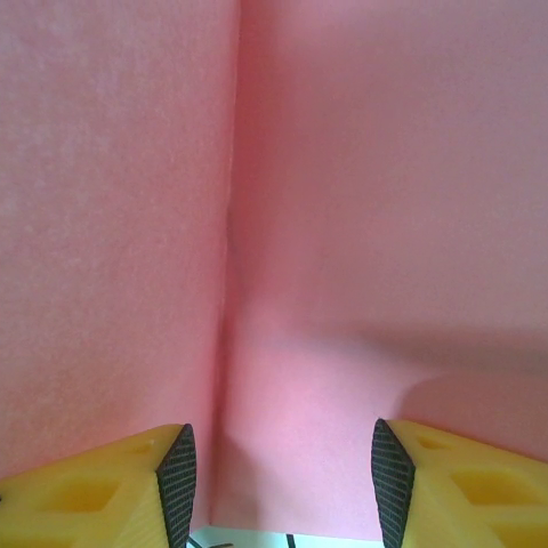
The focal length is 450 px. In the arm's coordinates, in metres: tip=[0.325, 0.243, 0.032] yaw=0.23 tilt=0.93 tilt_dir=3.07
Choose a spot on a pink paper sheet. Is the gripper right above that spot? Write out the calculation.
Pink paper sheet: at (436, 259)
Going straight down, the gripper lands at: (345, 417)
Error right in the picture ~ 0.021 m
Error up in the picture ~ 0.039 m
Picture right, in the arm's axes = (cos(yaw), sin(yaw)) = (cos(0.23), sin(0.23)) = (0.974, 0.228)
Picture up, in the arm's axes = (-sin(yaw), cos(yaw)) = (-0.228, 0.974)
Move = error right * picture right + error up * picture up = 0.021 * (0.974, 0.228) + 0.039 * (-0.228, 0.974) = (0.012, 0.043) m
Target = tip + move = (0.325, 0.243) + (0.012, 0.043) = (0.337, 0.286) m
Length of the move = sqrt(0.012**2 + 0.043**2) = 0.045 m
Lined up (within 0.02 m)? 0.045 >= 0.02, so no
